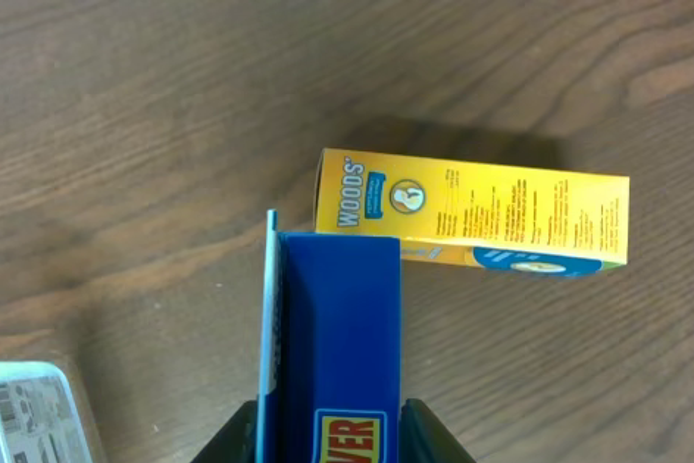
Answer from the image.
How far should the hand move laterally to line up with the small yellow box at x=502, y=218, in millimetres? right: 75 millimetres
how far ahead of the gripper tips is the small yellow box at x=502, y=218 along its axis
(in millimetres) 131 millimetres
Move the jaws to point at the blue box at x=331, y=318: how far each way, in millimetres? right: 0 millimetres; up: 26 millimetres
